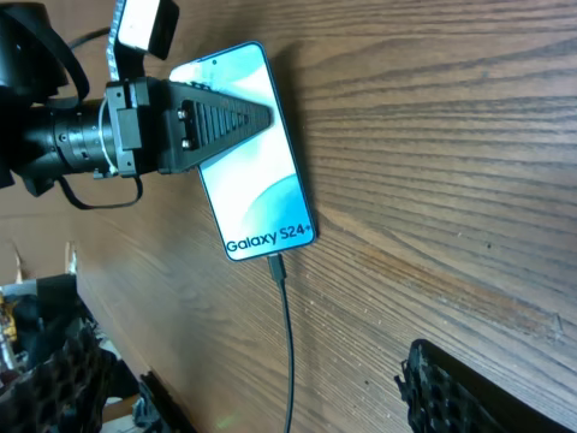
Would the surface at (493, 135) be farther from the viewpoint than the surface at (195, 326)?
A) Yes B) No
B) No

Can you tell how far the surface at (194, 233) is from the camera?
A) 0.453 meters B) 0.198 meters C) 0.299 meters
A) 0.453 meters

what is distance of the surface at (475, 379) to the camera
A) 0.036 meters B) 0.151 meters C) 0.074 meters
C) 0.074 meters

Answer this for the image: the surface at (462, 220) closer to the camera than the surface at (393, 288)?
A) No B) Yes
B) Yes

Estimate depth: the surface at (507, 202).
A) 0.136 meters B) 0.210 meters
B) 0.210 meters

What distance is there between the surface at (393, 288) and the surface at (493, 135)?
A) 0.050 meters B) 0.075 meters C) 0.113 meters D) 0.169 meters
C) 0.113 meters

